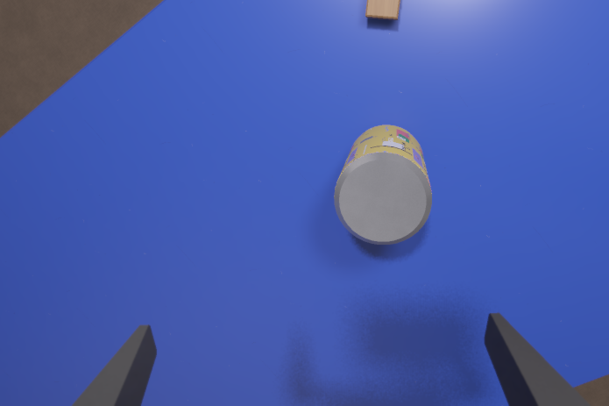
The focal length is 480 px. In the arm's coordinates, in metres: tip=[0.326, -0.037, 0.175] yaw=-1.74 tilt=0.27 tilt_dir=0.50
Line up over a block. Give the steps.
Block: pixel (383, 2)
Spot straight below the gripper: (361, 175)
Offset right in the image ≈ 0.011 m
Offset up in the image ≈ 0.113 m
Image right, in the arm's axes = (cos(yaw), sin(yaw)) = (cos(-1.74), sin(-1.74)) = (-0.168, -0.986)
Image up, in the arm's axes = (-sin(yaw), cos(yaw)) = (0.986, -0.168)
Move = offset right × image right + offset up × image up = 0.011 × (-0.168, -0.986) + 0.113 × (0.986, -0.168) = (0.110, -0.030) m
Goal = tip + move = (0.326, -0.037) + (0.110, -0.030) = (0.436, -0.067) m
Distance to move = √(0.110² + (-0.030)²) = 0.114 m
Already lined up (within 0.02 m)? 0.114 ≥ 0.02, so no
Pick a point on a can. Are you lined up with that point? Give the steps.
Can: pixel (384, 187)
Spot straight below the gripper: (361, 175)
Offset right in the image ≈ 0.014 m
Offset up in the image ≈ -0.008 m
Image right, in the arm's axes = (cos(yaw), sin(yaw)) = (cos(-1.74), sin(-1.74)) = (-0.168, -0.986)
Image up, in the arm's axes = (-sin(yaw), cos(yaw)) = (0.986, -0.168)
Move = offset right × image right + offset up × image up = 0.014 × (-0.168, -0.986) + (-0.008) × (0.986, -0.168) = (-0.010, -0.012) m
Goal = tip + move = (0.326, -0.037) + (-0.010, -0.012) = (0.316, -0.049) m
Distance to move = √((-0.010)² + (-0.012)²) = 0.016 m
Lined up (within 0.02 m)? 0.016 < 0.02, so yes
